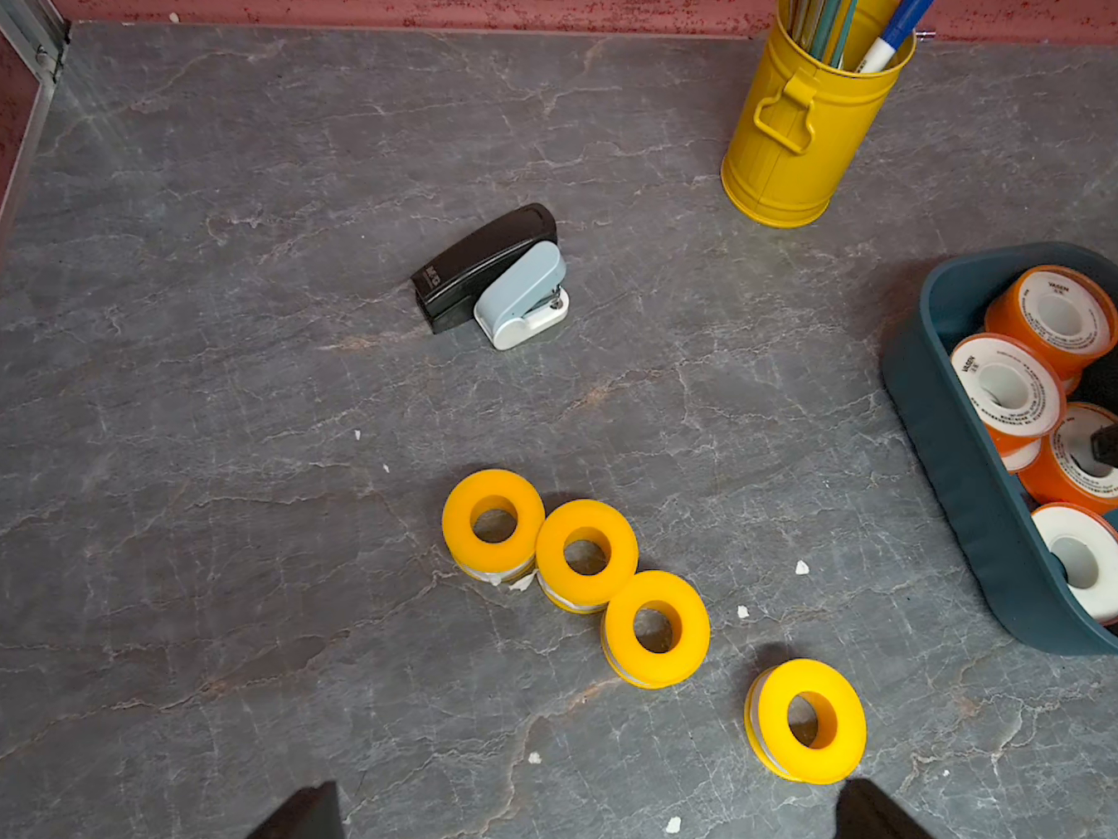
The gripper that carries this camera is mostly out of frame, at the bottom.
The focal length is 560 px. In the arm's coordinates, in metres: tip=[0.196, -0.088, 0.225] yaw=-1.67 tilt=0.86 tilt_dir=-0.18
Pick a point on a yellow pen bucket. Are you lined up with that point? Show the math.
Yellow pen bucket: pixel (814, 105)
Spot straight below the gripper: (547, 759)
Offset right in the picture ≈ 0.161 m
Offset up in the picture ≈ 0.359 m
Picture right, in the arm's axes = (cos(yaw), sin(yaw)) = (cos(-1.67), sin(-1.67)) = (-0.099, -0.995)
Picture up, in the arm's axes = (-sin(yaw), cos(yaw)) = (0.995, -0.099)
Move = offset right × picture right + offset up × picture up = 0.161 × (-0.099, -0.995) + 0.359 × (0.995, -0.099) = (0.341, -0.196) m
Goal = tip + move = (0.196, -0.088) + (0.341, -0.196) = (0.537, -0.284) m
Length of the move = √(0.341² + (-0.196)²) = 0.393 m
Lined up (within 0.02 m)? 0.393 ≥ 0.02, so no
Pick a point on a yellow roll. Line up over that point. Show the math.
Yellow roll: pixel (824, 762)
Spot straight below the gripper: (547, 759)
Offset right in the picture ≈ 0.142 m
Offset up in the picture ≈ -0.002 m
Picture right, in the arm's axes = (cos(yaw), sin(yaw)) = (cos(-1.67), sin(-1.67)) = (-0.099, -0.995)
Picture up, in the arm's axes = (-sin(yaw), cos(yaw)) = (0.995, -0.099)
Move = offset right × picture right + offset up × picture up = 0.142 × (-0.099, -0.995) + (-0.002) × (0.995, -0.099) = (-0.016, -0.141) m
Goal = tip + move = (0.196, -0.088) + (-0.016, -0.141) = (0.180, -0.229) m
Length of the move = √((-0.016)² + (-0.141)²) = 0.142 m
Lined up before the move (within 0.02 m)? 0.142 ≥ 0.02, so no
